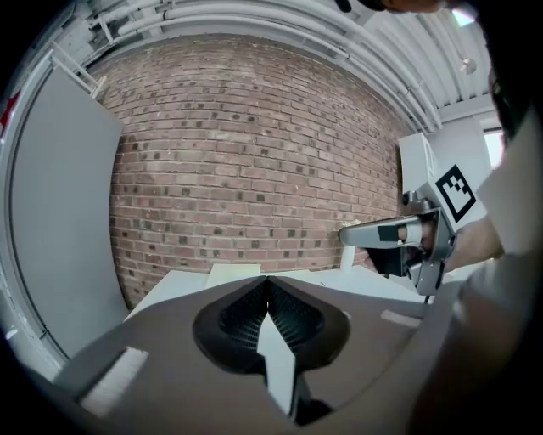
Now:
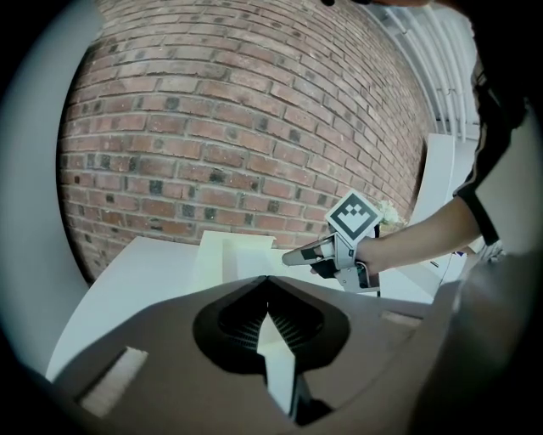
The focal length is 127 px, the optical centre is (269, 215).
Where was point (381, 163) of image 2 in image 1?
[343, 191]
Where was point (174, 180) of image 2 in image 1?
[193, 235]
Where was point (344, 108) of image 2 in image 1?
[295, 164]
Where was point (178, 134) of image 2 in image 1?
[192, 210]
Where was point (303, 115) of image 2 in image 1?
[263, 183]
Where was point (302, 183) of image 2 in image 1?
[272, 225]
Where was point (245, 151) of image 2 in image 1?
[231, 214]
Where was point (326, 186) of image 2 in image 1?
[292, 223]
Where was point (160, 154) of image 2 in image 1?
[184, 221]
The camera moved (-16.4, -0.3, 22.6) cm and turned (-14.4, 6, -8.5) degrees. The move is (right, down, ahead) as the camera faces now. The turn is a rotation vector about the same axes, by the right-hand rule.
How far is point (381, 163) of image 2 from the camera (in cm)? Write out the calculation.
Same point in image 1: (343, 191)
Lens distortion: too large to triangulate
Estimated depth ≈ 53.1 cm
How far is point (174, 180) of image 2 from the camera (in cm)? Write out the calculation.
Same point in image 1: (193, 235)
Lens distortion: too large to triangulate
Estimated depth ≈ 30.5 cm
